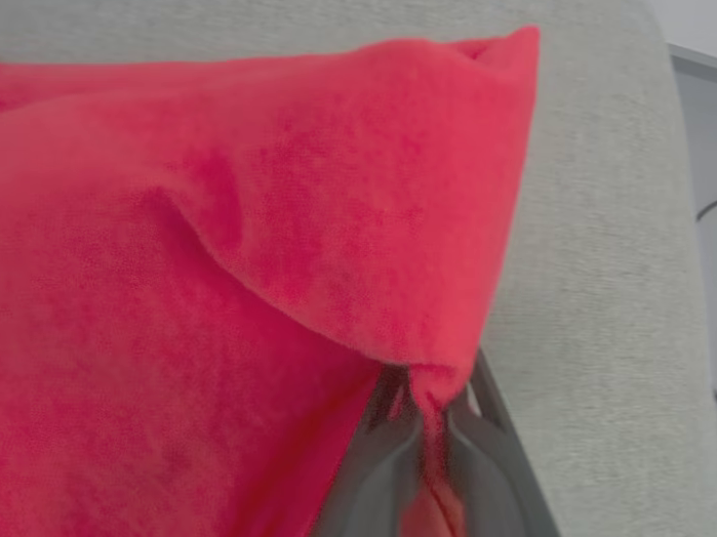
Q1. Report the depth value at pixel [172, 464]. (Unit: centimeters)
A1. Close to 15.8 centimeters.

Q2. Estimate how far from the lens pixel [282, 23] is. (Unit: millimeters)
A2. Roughly 229 millimeters from the viewpoint.

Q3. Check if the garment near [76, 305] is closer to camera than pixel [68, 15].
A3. Yes

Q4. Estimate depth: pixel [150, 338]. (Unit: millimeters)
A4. About 160 millimeters.

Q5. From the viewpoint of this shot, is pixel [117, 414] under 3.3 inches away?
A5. No

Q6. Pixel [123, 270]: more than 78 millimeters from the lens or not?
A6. Yes

